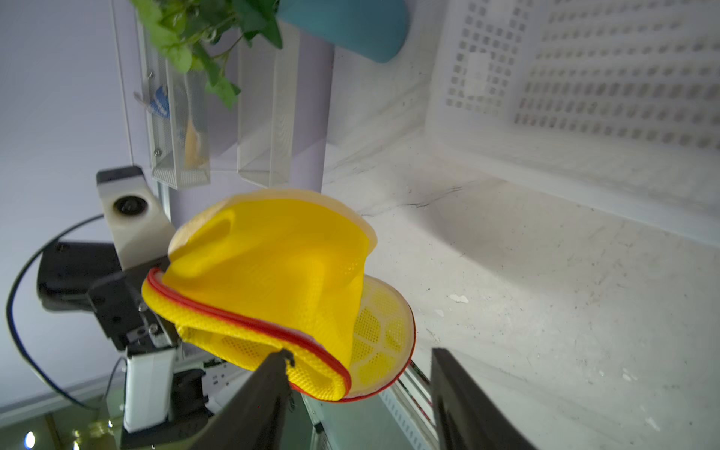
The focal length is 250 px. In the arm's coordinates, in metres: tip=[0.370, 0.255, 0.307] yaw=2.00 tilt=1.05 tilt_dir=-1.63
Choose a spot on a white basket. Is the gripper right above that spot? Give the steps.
White basket: pixel (576, 89)
Where the gripper would land: (598, 268)
Error right in the image ≈ -0.020 m
Error up in the image ≈ 0.168 m
Image right, in the arm's axes = (cos(yaw), sin(yaw)) = (cos(2.00), sin(2.00)) = (-0.416, 0.909)
Image up, in the arm's axes = (-sin(yaw), cos(yaw)) = (-0.909, -0.416)
Move = error right × image right + error up × image up = -0.020 × (-0.416, 0.909) + 0.168 × (-0.909, -0.416) = (-0.144, -0.088) m
Goal = tip + move = (0.370, 0.255) + (-0.144, -0.088) = (0.226, 0.167) m
Length of the move = √((-0.144)² + (-0.088)²) = 0.169 m
Lined up (within 0.02 m)? 0.169 ≥ 0.02, so no
